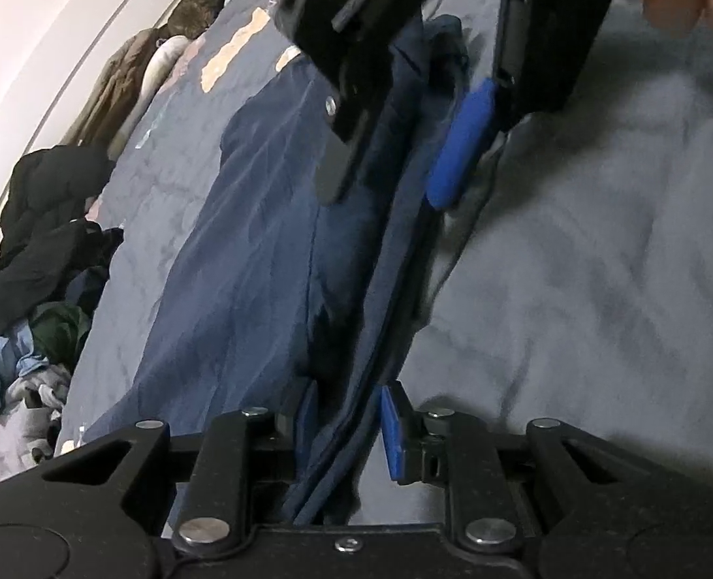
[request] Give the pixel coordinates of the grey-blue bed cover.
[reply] <663, 266>
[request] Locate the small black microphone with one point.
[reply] This image doesn't seem to have a small black microphone in it.
